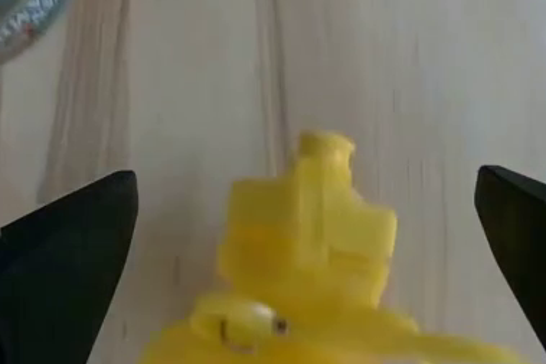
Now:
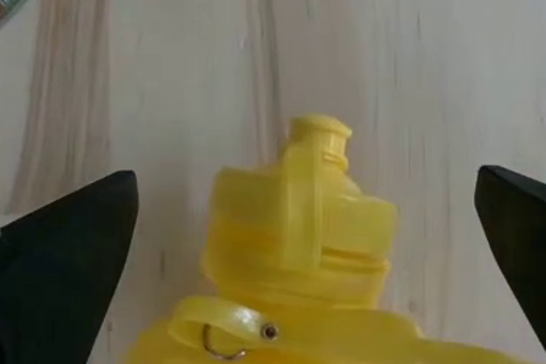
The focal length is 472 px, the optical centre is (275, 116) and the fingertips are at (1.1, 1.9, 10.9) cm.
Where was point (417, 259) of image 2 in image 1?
[415, 263]
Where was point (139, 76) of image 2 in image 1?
[157, 94]
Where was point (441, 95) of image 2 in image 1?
[437, 114]
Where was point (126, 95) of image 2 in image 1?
[144, 111]
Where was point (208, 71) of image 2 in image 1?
[221, 91]
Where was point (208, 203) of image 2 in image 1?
[222, 211]
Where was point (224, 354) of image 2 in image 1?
[240, 347]
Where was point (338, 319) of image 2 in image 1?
[345, 315]
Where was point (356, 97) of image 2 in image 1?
[359, 115]
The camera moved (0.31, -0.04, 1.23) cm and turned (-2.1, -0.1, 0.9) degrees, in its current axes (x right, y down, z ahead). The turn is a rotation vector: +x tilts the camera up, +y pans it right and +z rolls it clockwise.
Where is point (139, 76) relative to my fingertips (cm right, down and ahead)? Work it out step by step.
In image 1: (157, 94)
Lens distortion: small, but the point shifts too little to triangulate reliably
Depth by eye ≈ 15.8 cm
Right of the camera = (x - centre x) · depth / focal length = (139 - 275) · 15.8 / 472 = -4.6 cm
Down from the camera = (y - centre y) · depth / focal length = (76 - 116) · 15.8 / 472 = -1.3 cm
Offset = (right, down, depth) - fingertips = (-4.6, -1.3, 15.8) - (1.1, 1.9, 10.9) = (-5.7, -3.2, 4.9) cm
Would the fingertips close on that exact spot? no
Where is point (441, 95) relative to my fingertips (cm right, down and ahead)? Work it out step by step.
In image 1: (437, 114)
Lens distortion: small
Without the rotation = (437, 114) rotated by (2.1, 0.1, -0.9) degrees = (438, 94)
Disparity in x = 438 - 441 = -3 px, too small to triangulate
Depth by eye ≈ 16.8 cm
Right of the camera = (x - centre x) · depth / focal length = (441 - 275) · 16.8 / 472 = 5.9 cm
Down from the camera = (y - centre y) · depth / focal length = (95 - 116) · 16.8 / 472 = -0.7 cm
Offset = (right, down, depth) - fingertips = (5.9, -0.7, 16.8) - (1.1, 1.9, 10.9) = (4.8, -2.6, 5.9) cm
Would the fingertips close on that exact spot? no
